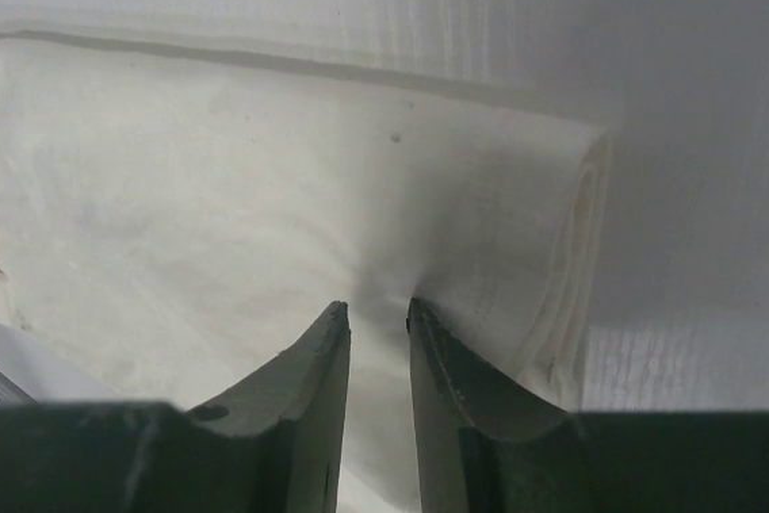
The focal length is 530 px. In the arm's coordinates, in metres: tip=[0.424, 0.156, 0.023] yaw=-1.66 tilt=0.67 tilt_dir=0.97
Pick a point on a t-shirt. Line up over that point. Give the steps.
T-shirt: pixel (289, 188)
Spot straight below the gripper: (386, 305)
Error right in the image ≈ -0.035 m
Error up in the image ≈ 0.027 m
Image right, in the arm's axes = (cos(yaw), sin(yaw)) = (cos(-1.66), sin(-1.66)) = (-0.089, -0.996)
Image up, in the arm's axes = (-sin(yaw), cos(yaw)) = (0.996, -0.089)
Move = error right × image right + error up × image up = -0.035 × (-0.089, -0.996) + 0.027 × (0.996, -0.089) = (0.030, 0.032) m
New position = tip + move = (0.424, 0.156) + (0.030, 0.032) = (0.454, 0.188) m
Length of the move = √(0.030² + 0.032²) = 0.044 m
Lined up before moving (within 0.02 m)? 0.044 ≥ 0.02, so no
